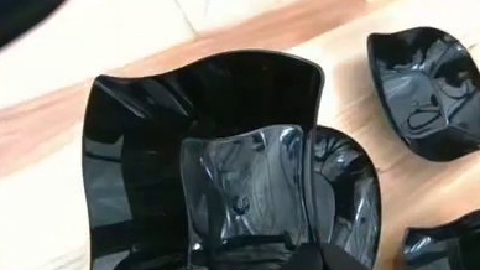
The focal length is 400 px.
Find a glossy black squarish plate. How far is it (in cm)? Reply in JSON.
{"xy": [432, 92], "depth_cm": 26.4}
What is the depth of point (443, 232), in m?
0.270
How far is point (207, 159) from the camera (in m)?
0.168
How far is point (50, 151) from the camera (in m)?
0.204
